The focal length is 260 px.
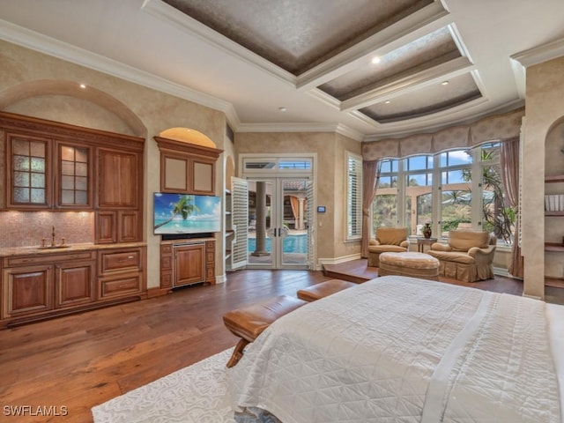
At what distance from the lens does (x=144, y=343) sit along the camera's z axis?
8.90 ft

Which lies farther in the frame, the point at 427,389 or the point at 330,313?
the point at 330,313

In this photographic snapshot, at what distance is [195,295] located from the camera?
4.23 meters

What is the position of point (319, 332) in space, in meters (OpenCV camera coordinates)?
(0.19, 0.63, 1.35)

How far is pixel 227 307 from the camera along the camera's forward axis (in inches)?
147

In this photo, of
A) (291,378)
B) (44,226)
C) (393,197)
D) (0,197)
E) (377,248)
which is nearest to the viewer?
(291,378)

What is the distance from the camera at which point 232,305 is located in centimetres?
380

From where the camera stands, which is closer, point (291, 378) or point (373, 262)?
point (291, 378)

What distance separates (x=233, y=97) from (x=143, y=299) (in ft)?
12.1

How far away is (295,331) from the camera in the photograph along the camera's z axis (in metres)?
1.41

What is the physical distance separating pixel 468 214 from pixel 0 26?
8201 mm

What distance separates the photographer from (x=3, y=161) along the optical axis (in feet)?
10.3

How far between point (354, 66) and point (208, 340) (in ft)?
12.9

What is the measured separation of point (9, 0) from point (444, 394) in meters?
4.58

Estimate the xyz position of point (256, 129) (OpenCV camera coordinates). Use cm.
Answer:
(-61, -193, 612)

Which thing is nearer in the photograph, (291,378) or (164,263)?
(291,378)

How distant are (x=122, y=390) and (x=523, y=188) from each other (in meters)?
4.82

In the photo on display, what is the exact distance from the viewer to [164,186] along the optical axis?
14.1 feet

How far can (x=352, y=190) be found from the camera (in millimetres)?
6852

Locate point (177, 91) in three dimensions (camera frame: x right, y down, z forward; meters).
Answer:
(-1.74, -2.00, 4.35)

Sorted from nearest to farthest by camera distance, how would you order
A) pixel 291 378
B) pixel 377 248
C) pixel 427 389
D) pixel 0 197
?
pixel 427 389, pixel 291 378, pixel 0 197, pixel 377 248

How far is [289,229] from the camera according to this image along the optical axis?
6.37 metres

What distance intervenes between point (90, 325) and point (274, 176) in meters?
4.33
